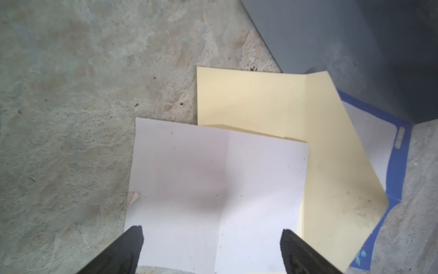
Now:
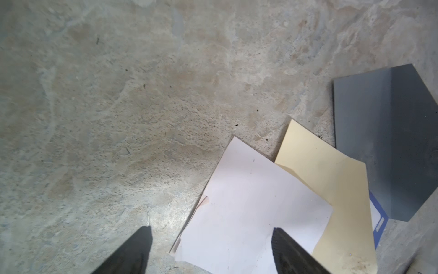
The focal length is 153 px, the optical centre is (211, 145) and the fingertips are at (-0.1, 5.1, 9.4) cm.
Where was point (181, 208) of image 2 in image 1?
[113, 213]
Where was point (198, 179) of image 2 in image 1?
[118, 178]
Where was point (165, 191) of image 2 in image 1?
[88, 203]
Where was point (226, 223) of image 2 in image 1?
[170, 211]
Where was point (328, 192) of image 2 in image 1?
[294, 128]
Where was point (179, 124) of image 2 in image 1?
[72, 132]
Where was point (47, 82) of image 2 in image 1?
out of view
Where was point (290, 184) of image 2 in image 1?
[230, 140]
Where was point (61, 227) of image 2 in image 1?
[3, 271]
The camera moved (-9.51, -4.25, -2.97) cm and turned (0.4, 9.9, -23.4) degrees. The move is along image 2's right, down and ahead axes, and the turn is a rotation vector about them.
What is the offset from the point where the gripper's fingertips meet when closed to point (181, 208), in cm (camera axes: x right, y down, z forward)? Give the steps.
Same point in image 1: (113, 213)
Lens distortion: small
Without the rotation = (113, 213) rotated by (-0.4, -9.9, 23.4) degrees = (47, 167)
Disparity in x = 47 − 181 = -134 px
Pixels from centre = 47 − 211 = -164 px
Depth = (focal length × move right − pixels from centre × move ahead) / disparity = (153 × (-9.51) − (-164) × (-2.97)) / (-134) = (-1455.03 − 487.08) / (-134) = -1942.11 / (-134) = 14.5 cm
Right of the camera ≈ -2.8 cm
Down from the camera ≈ 5.5 cm
Offset = (right, down, depth) − fingertips = (-2.8, 5.5, 14.5) − (-0.1, 5.1, 9.4) = (-2.7, 0.4, 5.1) cm
Between the fingers? no
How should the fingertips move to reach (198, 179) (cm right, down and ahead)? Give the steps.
Same point in image 1: (118, 178)
Lens distortion: small
Without the rotation = (118, 178) rotated by (-0.4, -9.9, 23.4) degrees = (71, 133)
Disparity in x = 71 − 198 = -127 px
Pixels from centre = 71 − 211 = -140 px
Depth = (focal length × move right − pixels from centre × move ahead) / disparity = (153 × (-9.51) − (-140) × (-2.97)) / (-127) = (-1455.03 − 415.8) / (-127) = -1870.83 / (-127) = 14.7 cm
Right of the camera ≈ -1.3 cm
Down from the camera ≈ 3.1 cm
Offset = (right, down, depth) − fingertips = (-1.3, 3.1, 14.7) − (-0.1, 5.1, 9.4) = (-1.2, -2.0, 5.3) cm
Between the fingers? no
